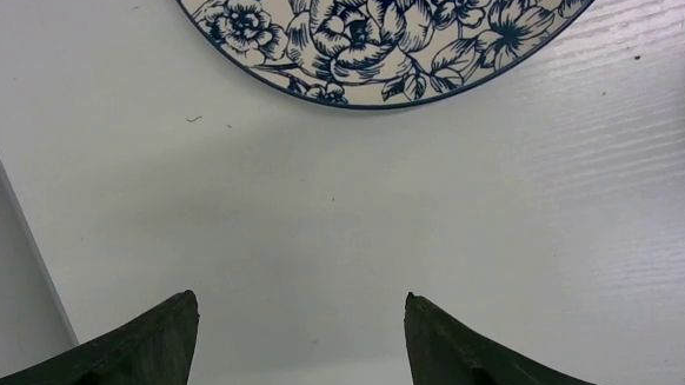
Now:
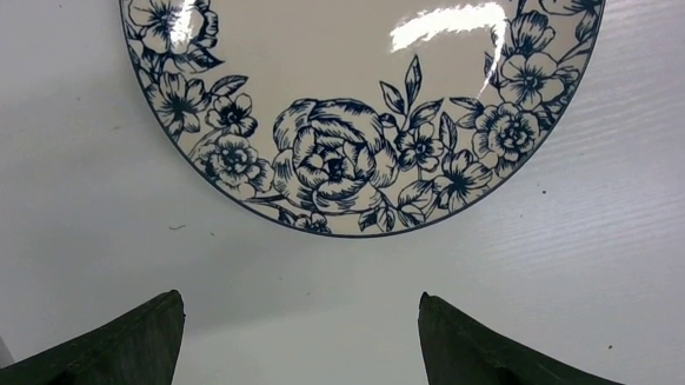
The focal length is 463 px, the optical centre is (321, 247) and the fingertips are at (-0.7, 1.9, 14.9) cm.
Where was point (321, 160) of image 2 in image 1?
[342, 23]
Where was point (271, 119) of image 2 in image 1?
out of view
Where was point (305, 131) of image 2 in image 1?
out of view
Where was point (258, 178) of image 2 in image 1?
[269, 45]
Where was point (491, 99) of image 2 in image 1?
out of view
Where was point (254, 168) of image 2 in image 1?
[266, 35]
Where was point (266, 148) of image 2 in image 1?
[280, 12]
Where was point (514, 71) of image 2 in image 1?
out of view
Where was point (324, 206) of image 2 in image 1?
[342, 76]
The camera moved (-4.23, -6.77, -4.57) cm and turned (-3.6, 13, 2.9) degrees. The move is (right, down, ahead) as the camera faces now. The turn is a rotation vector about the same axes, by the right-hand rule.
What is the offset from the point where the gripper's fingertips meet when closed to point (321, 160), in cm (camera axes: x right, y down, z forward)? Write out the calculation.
Same point in image 1: (342, 23)
Lens distortion: small
With the camera's turn undone = (342, 23) rotated by (3.6, -13, -2.9) degrees = (222, -17)
Parallax in y = -17 - 160 = -177 px
Pixels from centre = -17 - 247 = -264 px
Depth = (focal length × move down - pixels from centre × move ahead) / parallax = (463 × (-6.77) - (-264) × (-4.57)) / (-177) = (-3134.51 - 1206.48) / (-177) = -4340.99 / (-177) = 24.5 cm
Right of the camera = (x - centre x) × depth / focal length = (321 - 321) × 24.5 / 463 = 0.0 cm
Down from the camera = (y - centre y) × depth / focal length = (160 - 247) × 24.5 / 463 = -4.6 cm
From the fingertips = (right, down, depth) - fingertips = (0.0, -4.6, 24.5) - (-0.7, 1.9, 14.9) = (0.7, -6.5, 9.6) cm
Is that point where the fingertips would close? no
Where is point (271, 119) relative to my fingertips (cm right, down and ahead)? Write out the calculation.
Same point in image 1: out of view, so can't triangulate
Depth ≈ 23.6 cm
Right of the camera = (x - centre x) × depth / focal length = (271 - 321) × 23.6 / 463 = -2.5 cm
Down from the camera = (y - centre y) × depth / focal length = (119 - 247) × 23.6 / 463 = -6.5 cm
From the fingertips = (right, down, depth) - fingertips = (-2.5, -6.5, 23.6) - (-0.7, 1.9, 14.9) = (-1.8, -8.4, 8.7) cm
Is that point where the fingertips would close? no
